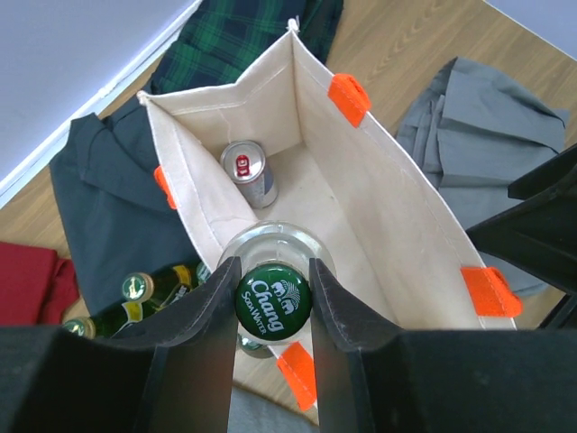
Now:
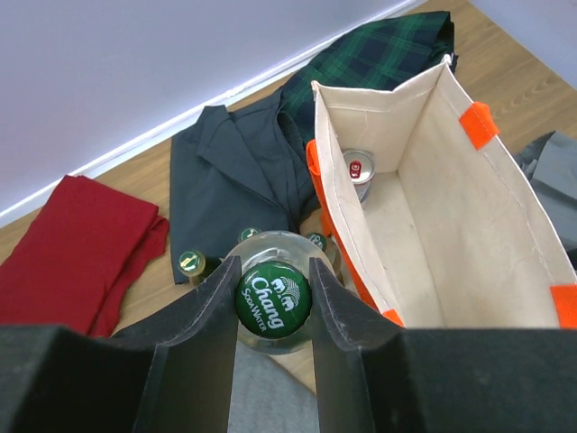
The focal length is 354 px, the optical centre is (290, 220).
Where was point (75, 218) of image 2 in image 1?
out of view
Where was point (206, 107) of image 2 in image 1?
[73, 122]
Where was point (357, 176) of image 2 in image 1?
[247, 172]
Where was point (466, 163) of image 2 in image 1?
[354, 138]
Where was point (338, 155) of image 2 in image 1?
[203, 168]
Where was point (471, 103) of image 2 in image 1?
[332, 76]
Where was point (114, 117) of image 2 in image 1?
out of view
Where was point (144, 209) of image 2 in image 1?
[40, 257]
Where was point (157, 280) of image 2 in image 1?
hidden
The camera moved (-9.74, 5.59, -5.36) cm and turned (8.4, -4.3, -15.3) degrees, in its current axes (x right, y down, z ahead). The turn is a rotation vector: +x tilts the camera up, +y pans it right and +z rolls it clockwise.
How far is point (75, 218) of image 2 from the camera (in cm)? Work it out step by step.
Same point in image 1: out of view, so can't triangulate
Estimated depth: about 60.2 cm
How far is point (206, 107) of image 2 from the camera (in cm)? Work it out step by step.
Same point in image 1: (73, 122)
Lens distortion: small
Corrected for the turn = (73, 122) rotated by (-8.4, 4.3, 15.3) degrees = (139, 132)
Parallax in x = 139 - 206 = -67 px
Pixels from centre = 139 - 290 = -151 px
Depth = (focal length * move right - pixels from centre * move ahead) / parallax = (354 * (-9.74) - (-151) * (-5.36)) / (-67) = (-3447.96 - 809.36) / (-67) = -4257.32 / (-67) = 63.5 cm
